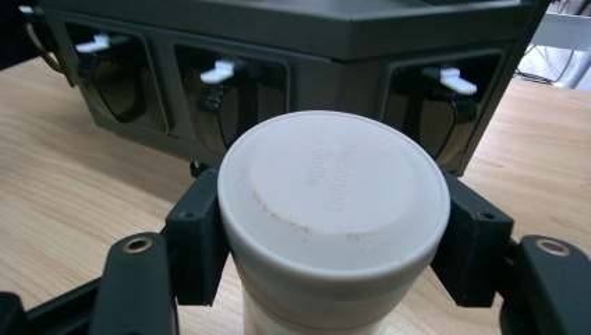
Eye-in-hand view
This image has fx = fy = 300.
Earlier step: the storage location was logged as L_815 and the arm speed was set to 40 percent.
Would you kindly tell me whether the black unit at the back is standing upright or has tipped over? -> The black unit is standing upright.
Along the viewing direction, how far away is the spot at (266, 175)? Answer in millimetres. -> Its depth is about 76mm.
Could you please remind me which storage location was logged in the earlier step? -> L_815
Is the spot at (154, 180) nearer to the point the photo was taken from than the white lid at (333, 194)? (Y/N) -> N
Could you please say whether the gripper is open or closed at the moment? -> The gripper is closed around an object.
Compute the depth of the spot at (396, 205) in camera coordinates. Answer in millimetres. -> It's roughly 70mm from the lens.
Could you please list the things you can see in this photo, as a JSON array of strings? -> ["white round-topped container", "black gripper jaws", "black unit with compartments", "white-tipped handles", "wooden tabletop"]
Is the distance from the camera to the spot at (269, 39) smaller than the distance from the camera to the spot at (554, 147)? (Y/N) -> Y
